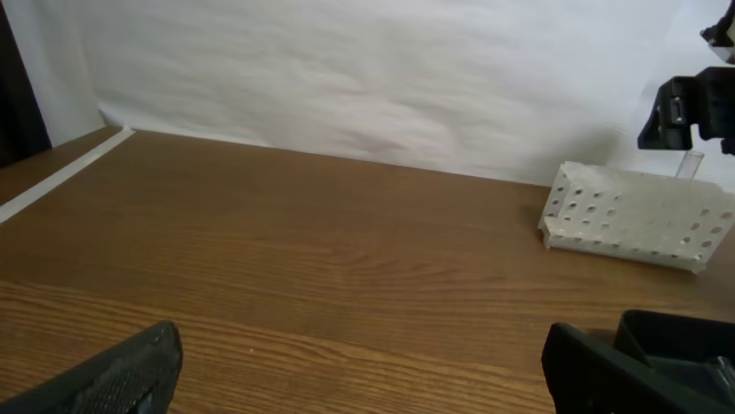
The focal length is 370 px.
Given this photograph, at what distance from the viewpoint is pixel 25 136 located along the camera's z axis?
63.5 centimetres

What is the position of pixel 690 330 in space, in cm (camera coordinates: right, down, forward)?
(27.7, 10.2, 30.8)

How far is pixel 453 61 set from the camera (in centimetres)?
54.2

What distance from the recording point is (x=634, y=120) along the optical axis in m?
0.544

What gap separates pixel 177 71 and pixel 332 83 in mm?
269

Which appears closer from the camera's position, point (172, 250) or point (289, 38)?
point (172, 250)

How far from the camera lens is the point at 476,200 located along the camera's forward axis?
1.804 ft

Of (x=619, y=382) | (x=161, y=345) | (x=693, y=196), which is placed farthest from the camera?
(x=693, y=196)

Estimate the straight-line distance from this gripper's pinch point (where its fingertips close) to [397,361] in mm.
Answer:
224

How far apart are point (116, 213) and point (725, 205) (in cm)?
69.7

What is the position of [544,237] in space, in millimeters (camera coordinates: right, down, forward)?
(233, 37, 466)

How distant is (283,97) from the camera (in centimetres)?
61.1

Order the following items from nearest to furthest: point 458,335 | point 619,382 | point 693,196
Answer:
point 619,382 → point 458,335 → point 693,196

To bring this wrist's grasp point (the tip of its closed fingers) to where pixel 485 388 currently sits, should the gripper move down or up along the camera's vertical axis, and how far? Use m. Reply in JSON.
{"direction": "down", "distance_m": 0.102}

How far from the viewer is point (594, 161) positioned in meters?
0.579

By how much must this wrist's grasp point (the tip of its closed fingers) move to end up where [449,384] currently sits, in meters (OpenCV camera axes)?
(0.069, 0.100, 0.188)

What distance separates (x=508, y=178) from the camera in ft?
2.020

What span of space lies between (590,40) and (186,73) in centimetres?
61.8

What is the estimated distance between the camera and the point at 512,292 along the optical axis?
0.382 meters

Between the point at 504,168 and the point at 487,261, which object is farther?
the point at 504,168

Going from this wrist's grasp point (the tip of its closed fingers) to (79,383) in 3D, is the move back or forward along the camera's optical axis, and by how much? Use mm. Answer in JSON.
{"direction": "back", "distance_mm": 29}

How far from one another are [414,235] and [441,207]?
0.089 meters

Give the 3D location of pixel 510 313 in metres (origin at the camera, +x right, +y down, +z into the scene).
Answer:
(0.145, 0.101, 0.355)

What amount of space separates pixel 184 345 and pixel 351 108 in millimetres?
428

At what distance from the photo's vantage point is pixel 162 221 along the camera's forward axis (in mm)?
443

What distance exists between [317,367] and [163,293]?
16.4 centimetres

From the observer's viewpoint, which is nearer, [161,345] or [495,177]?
[161,345]
